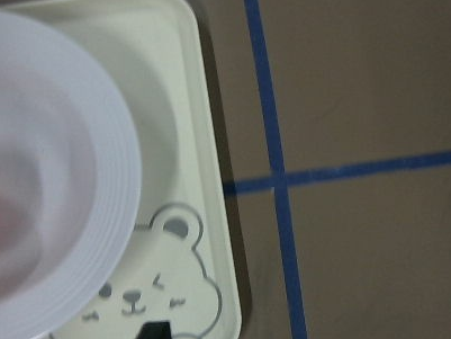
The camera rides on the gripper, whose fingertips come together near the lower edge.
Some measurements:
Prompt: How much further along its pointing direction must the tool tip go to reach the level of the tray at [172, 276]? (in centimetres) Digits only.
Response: 18.6

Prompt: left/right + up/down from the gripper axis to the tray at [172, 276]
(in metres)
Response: left by 0.091; down by 0.053

